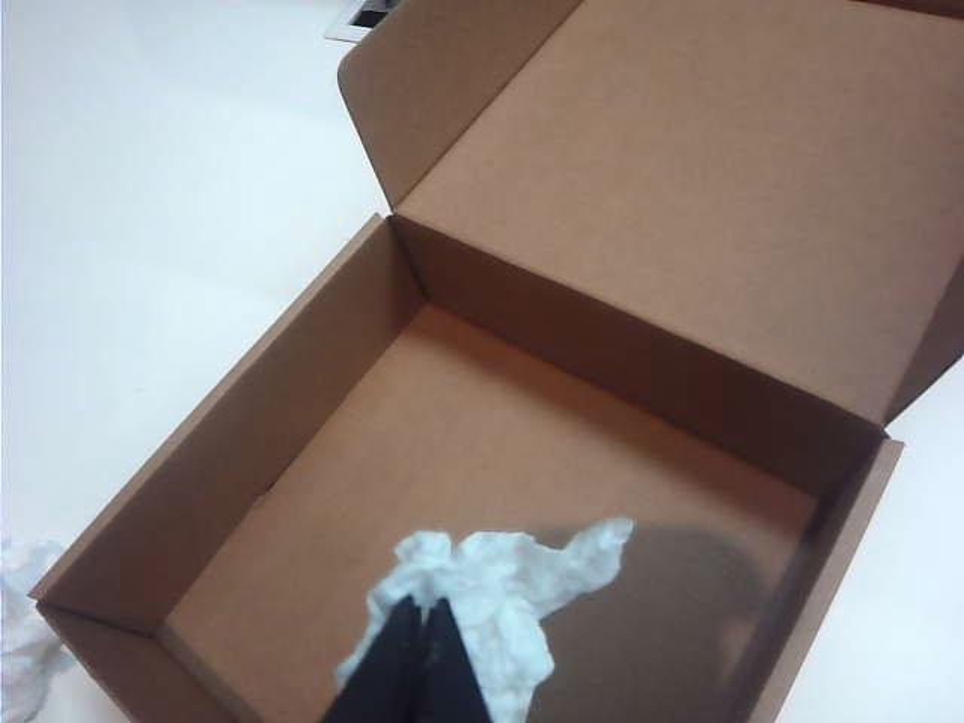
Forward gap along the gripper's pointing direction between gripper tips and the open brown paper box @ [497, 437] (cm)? 16.2 centimeters.
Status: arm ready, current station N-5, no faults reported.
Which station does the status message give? The status message gives station N-5.
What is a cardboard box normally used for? A cardboard box is normally used for storing or shipping things.
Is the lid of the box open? Yes, the lid of the box is open.
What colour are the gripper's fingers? The gripper's fingers are black.
